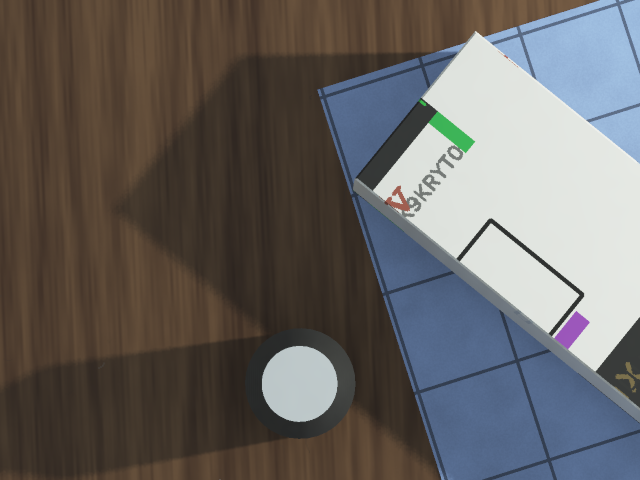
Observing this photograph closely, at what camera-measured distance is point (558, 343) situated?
98.8 centimetres

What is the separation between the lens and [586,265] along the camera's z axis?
0.989 m

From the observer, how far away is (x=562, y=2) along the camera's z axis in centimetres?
106.0

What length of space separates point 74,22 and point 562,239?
0.780ft

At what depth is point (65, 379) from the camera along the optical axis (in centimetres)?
105.2

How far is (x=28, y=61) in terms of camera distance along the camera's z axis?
105.9 centimetres

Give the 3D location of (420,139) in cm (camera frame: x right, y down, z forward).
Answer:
(4.1, -4.1, 99.2)

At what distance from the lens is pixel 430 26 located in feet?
3.477

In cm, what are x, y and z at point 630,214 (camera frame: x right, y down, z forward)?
(12.7, -1.0, 99.0)

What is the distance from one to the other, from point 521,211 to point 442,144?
4.2 cm

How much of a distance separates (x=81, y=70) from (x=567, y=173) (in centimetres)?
22.1

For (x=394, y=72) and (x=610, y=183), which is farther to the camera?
(x=394, y=72)

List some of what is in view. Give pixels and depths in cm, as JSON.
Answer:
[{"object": "bottle", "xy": [300, 383], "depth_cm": 96.0}]

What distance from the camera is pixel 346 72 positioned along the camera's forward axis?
1059mm

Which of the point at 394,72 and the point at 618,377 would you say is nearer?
the point at 618,377

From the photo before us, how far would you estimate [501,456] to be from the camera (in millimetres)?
1049

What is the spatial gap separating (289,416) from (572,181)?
0.152 m
